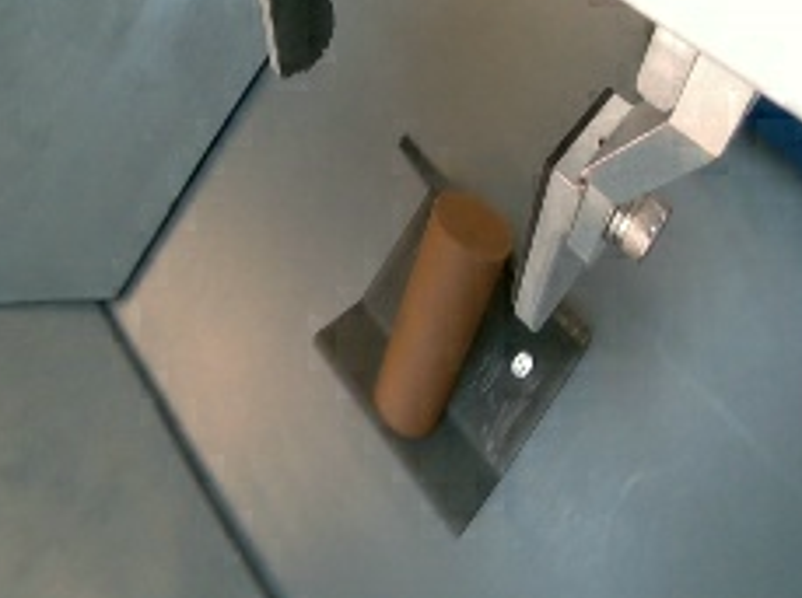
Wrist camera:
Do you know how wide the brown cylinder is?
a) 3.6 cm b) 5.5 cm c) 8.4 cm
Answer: a
